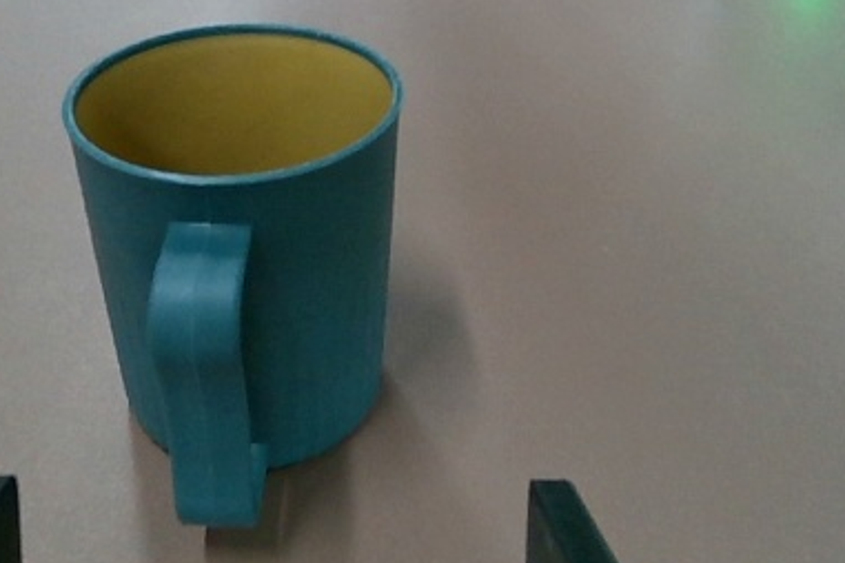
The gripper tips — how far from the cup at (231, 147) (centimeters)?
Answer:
Around 11.2 centimeters to the cup at (231, 147).
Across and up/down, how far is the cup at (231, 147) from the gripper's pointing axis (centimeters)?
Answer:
Go 1.9 centimeters left and 6.1 centimeters up.
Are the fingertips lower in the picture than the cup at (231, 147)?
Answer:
Yes.
